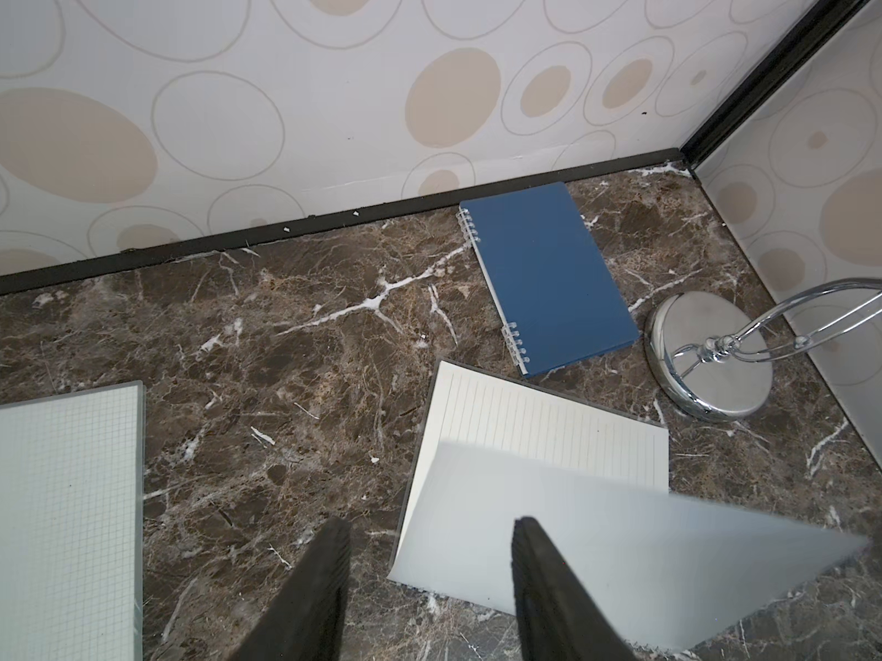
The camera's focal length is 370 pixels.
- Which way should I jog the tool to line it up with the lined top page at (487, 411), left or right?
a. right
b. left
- a
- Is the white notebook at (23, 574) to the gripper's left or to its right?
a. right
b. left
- b
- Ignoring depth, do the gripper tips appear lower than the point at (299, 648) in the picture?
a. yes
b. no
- b
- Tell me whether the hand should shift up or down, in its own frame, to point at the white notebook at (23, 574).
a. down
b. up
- a
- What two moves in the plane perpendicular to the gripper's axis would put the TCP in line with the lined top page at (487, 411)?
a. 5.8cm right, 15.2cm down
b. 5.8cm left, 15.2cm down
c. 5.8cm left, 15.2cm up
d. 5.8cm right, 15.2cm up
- a
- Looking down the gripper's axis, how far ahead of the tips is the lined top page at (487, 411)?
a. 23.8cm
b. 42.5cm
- a
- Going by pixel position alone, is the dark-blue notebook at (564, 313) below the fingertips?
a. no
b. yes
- a
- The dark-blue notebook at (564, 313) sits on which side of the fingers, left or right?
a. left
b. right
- b
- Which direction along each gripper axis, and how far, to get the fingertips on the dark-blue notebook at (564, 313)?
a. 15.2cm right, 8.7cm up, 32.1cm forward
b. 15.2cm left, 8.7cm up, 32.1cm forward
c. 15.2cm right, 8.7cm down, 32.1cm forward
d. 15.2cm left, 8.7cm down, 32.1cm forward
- c
